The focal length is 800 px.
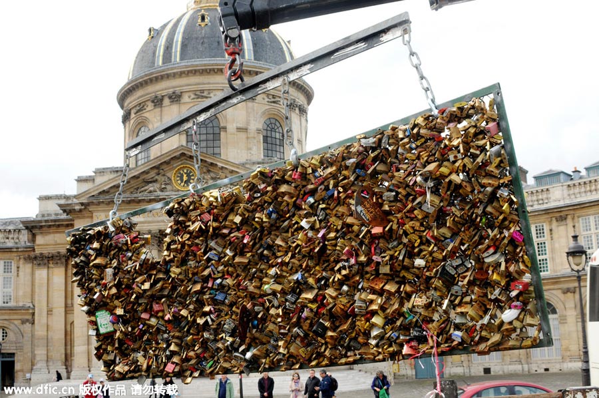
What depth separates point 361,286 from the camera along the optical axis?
443 centimetres

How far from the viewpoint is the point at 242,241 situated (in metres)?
4.93

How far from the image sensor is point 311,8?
13.7 feet

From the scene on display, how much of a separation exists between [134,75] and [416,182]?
53951 mm

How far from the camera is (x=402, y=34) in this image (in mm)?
4250

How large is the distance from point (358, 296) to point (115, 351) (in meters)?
2.06

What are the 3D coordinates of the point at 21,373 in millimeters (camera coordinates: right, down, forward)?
(-17778, 11135, 50875)

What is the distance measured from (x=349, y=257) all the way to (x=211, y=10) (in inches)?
2155

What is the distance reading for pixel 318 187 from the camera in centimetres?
459

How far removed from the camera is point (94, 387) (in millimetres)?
22938

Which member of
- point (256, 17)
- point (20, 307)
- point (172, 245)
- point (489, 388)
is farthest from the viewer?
point (20, 307)

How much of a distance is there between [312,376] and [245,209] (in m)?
16.7

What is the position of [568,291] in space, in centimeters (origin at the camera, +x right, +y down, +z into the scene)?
(1459, 504, 4319)

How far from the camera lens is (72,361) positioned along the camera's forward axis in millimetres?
49812

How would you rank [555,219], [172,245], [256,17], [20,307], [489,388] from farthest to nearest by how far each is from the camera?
[20,307]
[555,219]
[489,388]
[172,245]
[256,17]

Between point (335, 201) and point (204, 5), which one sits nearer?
point (335, 201)

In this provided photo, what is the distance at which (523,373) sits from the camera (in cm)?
4309

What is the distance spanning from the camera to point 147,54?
183ft

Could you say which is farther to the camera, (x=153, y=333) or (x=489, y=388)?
(x=489, y=388)

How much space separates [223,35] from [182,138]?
153 ft

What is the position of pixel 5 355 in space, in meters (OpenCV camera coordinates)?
(-19.31, 10.26, 52.25)

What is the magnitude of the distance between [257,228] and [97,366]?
42833 mm
